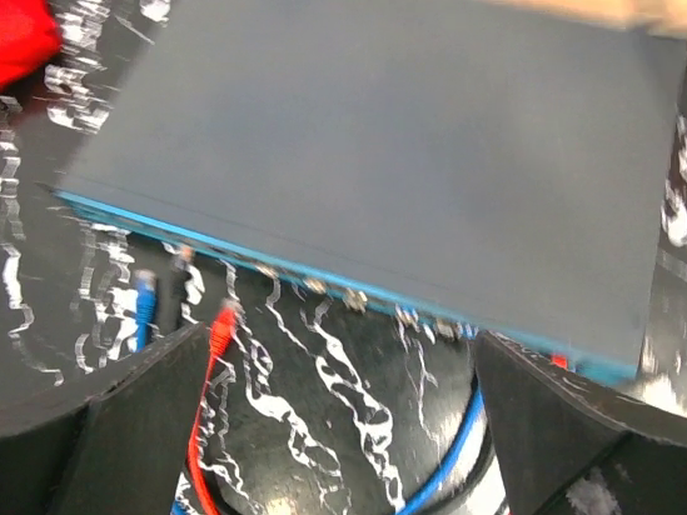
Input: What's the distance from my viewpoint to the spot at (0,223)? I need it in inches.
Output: 17 in or so.
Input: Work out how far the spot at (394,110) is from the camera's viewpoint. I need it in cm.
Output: 39 cm or so.
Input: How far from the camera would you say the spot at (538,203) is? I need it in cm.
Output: Roughly 35 cm from the viewpoint.
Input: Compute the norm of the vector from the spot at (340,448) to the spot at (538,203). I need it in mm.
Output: My estimate is 224 mm.
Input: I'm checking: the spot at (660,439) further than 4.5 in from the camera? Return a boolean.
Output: False
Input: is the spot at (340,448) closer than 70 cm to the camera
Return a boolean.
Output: True
